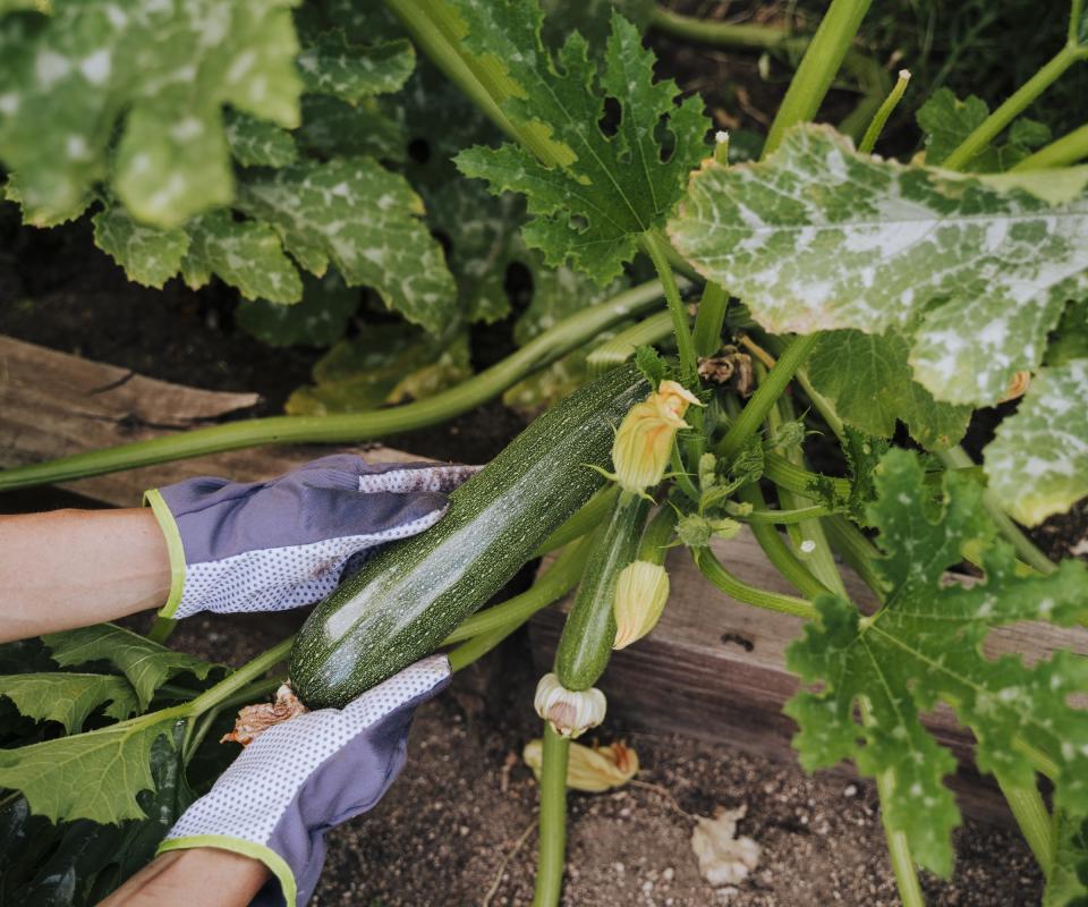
Out of the gardening glove seen at column 289, row 528 and the large mottled leaf seen at column 357, row 232, which is closer in? The gardening glove.
Given 170cm, is the green glove cuff seen at column 170, row 549 nearer the camera than that? Yes or no? Yes.
the spot at pixel column 343, row 397 further from lens than the squash leaf seen at column 124, row 655
Yes or no? Yes.
How far does the camera sit from the spot at pixel column 56, row 596? Approx. 93.7cm.
Tell me how far it is between the gardening glove seen at column 289, row 528 and the green glove cuff seen at column 170, row 549. Approx. 7.5cm.
The zucchini with speckled skin seen at column 460, row 549 — depth? Approx. 95.5cm.
What's the depth of the spot at pixel column 82, row 567 in this frame? Approx. 94.0cm.
